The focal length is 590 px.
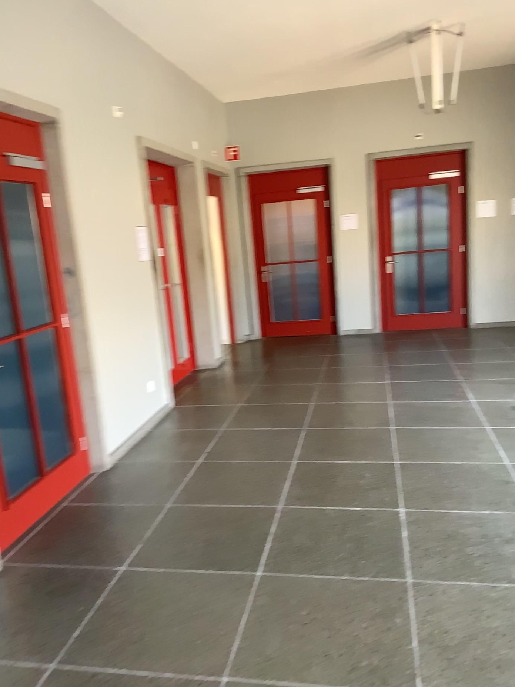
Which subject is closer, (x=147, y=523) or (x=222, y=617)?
(x=222, y=617)

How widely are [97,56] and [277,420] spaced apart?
325cm

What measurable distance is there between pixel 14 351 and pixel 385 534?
2.32 metres

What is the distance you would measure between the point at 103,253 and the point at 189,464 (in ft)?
5.77

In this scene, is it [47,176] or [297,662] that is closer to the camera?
[297,662]

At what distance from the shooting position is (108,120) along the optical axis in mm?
4727

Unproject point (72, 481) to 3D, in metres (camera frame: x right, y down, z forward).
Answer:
(-1.24, 0.93, 3.96)

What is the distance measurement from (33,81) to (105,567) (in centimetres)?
293

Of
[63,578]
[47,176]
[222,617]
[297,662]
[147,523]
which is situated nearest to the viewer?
[297,662]

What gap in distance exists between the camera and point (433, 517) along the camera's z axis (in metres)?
3.19

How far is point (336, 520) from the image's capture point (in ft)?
10.6

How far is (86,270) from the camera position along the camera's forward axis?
14.1 ft

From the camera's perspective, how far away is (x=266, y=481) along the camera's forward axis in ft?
12.4

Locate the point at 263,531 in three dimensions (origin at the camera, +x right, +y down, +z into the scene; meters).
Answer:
(0.03, 1.01, 3.17)

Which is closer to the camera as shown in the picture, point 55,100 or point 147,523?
point 147,523

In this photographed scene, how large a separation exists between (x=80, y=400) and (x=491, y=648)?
115 inches

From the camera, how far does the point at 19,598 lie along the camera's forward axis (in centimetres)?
273

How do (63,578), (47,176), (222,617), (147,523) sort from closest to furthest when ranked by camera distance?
(222,617) → (63,578) → (147,523) → (47,176)

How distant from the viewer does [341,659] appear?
221 centimetres

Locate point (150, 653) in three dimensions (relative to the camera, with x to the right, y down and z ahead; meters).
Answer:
(-0.42, 1.21, 2.31)

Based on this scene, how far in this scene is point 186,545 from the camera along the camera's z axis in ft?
10.1

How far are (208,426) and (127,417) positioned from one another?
67 cm

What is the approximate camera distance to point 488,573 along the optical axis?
105 inches
